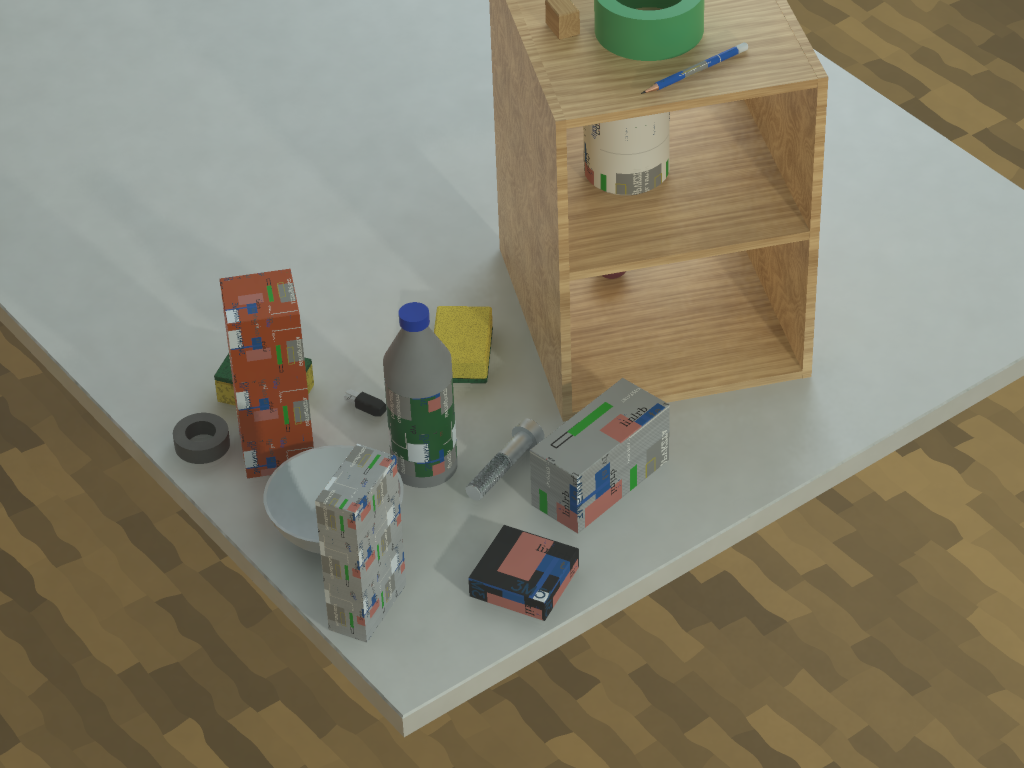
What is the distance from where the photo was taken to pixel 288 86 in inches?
131.96

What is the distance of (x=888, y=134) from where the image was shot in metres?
3.246

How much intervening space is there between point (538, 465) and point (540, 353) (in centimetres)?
23.2

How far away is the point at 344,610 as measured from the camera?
8.713 feet

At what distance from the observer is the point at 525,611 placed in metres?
2.690

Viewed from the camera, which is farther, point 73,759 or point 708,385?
point 73,759

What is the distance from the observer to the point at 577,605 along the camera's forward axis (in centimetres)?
270.2

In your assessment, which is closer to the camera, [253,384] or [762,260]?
[253,384]

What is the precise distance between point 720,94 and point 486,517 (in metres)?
0.486

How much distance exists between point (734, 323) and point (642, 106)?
0.407 m

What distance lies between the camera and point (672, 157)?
9.516 feet

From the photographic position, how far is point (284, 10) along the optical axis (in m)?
3.472

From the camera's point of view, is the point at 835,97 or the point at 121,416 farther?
the point at 835,97

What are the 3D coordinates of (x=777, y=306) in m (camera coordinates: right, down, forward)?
(0.284, -0.083, 2.985)

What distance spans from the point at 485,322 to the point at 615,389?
0.215 metres

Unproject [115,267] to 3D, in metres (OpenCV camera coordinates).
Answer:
(-0.442, -0.130, 3.107)

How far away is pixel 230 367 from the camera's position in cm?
291.9

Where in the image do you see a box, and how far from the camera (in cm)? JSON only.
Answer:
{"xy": [524, 572], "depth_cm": 269.8}
